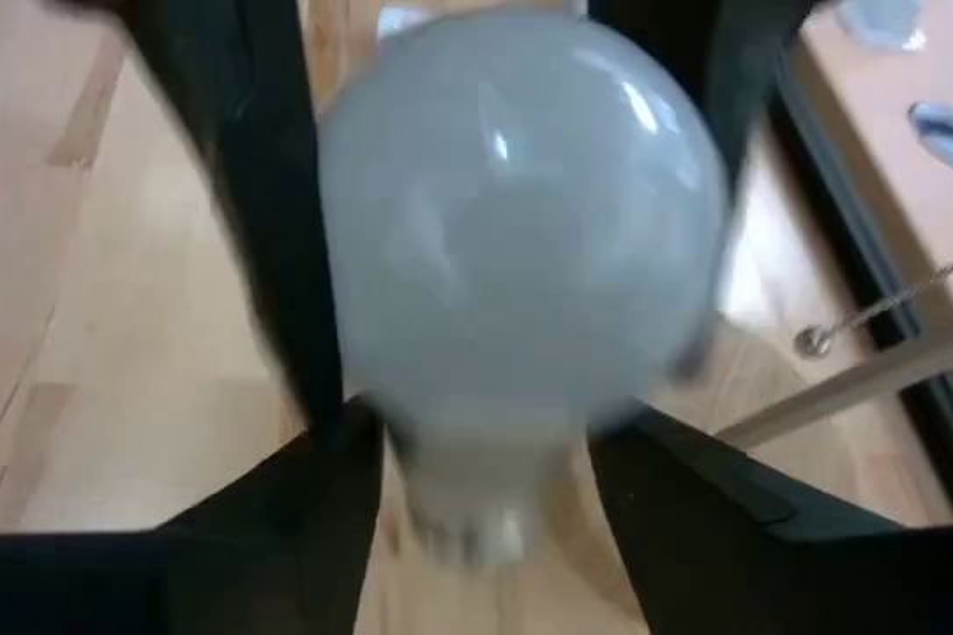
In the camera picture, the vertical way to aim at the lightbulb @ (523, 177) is up.
